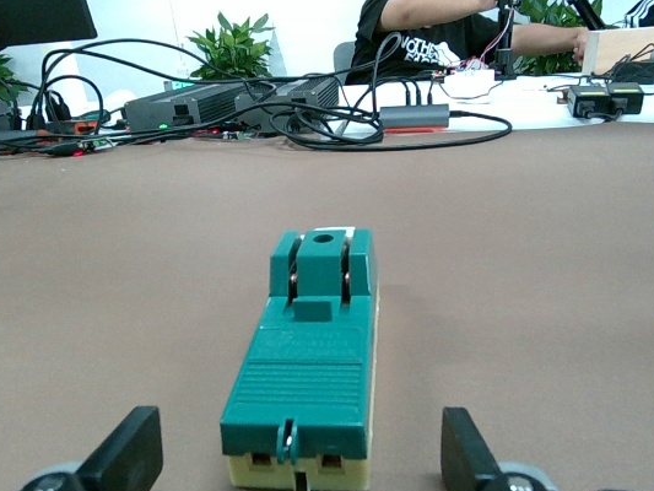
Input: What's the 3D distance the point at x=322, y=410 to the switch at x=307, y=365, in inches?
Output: Around 0.8 in.
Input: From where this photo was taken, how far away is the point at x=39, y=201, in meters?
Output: 0.469 m.
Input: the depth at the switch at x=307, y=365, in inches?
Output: 6.1 in.
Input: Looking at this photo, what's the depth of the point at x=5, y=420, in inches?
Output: The depth is 7.5 in.
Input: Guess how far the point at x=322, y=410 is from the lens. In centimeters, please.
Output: 13.7 cm or so.
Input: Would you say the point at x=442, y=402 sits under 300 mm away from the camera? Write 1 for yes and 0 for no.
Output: 1
